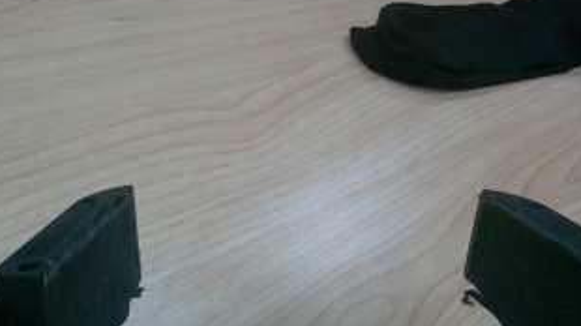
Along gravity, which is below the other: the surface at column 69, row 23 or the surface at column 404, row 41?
the surface at column 69, row 23
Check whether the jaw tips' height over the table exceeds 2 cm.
yes
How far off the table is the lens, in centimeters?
13 cm
